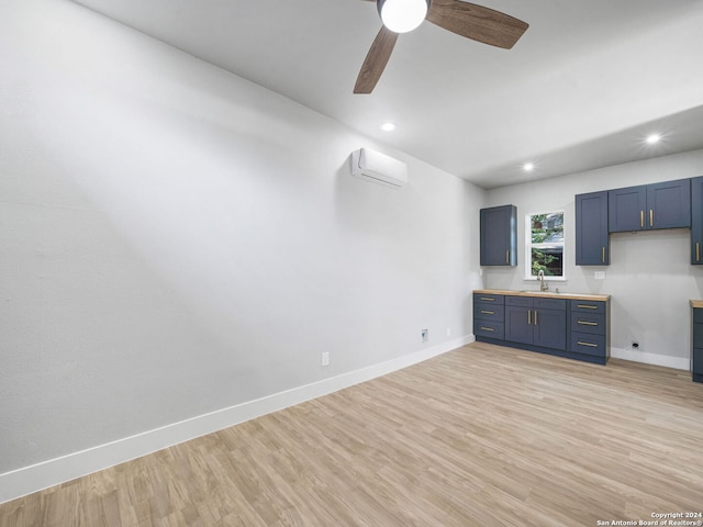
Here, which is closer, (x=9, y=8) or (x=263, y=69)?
(x=9, y=8)

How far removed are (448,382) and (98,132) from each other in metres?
3.70

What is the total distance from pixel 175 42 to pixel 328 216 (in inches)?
69.3

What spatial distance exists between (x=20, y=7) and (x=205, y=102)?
966mm

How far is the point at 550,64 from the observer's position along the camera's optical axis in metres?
2.18

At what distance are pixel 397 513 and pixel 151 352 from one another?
1.80 metres

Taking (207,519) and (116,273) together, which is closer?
(207,519)

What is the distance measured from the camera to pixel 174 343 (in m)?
2.07

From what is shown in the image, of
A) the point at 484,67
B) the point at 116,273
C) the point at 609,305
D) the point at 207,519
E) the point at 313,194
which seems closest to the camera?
the point at 207,519

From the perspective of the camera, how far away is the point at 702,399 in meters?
2.79

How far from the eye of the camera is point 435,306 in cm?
432

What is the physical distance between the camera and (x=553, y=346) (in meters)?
4.18

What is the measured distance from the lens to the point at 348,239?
3172mm

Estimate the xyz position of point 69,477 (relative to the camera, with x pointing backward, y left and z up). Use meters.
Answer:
(-1.69, 1.64, -1.25)

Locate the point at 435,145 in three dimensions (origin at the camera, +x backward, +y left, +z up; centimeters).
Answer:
(-364, -105, 148)

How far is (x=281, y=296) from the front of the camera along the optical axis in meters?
2.62

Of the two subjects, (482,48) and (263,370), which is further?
(263,370)

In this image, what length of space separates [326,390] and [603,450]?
85.9 inches

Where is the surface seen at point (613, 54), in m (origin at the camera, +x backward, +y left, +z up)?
(-2.06, -1.86, 1.49)

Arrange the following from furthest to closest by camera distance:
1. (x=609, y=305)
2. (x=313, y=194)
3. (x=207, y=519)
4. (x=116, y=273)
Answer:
(x=609, y=305)
(x=313, y=194)
(x=116, y=273)
(x=207, y=519)

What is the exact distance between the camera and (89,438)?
176cm

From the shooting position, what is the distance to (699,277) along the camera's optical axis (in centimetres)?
362

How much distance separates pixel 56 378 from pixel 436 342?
13.1ft
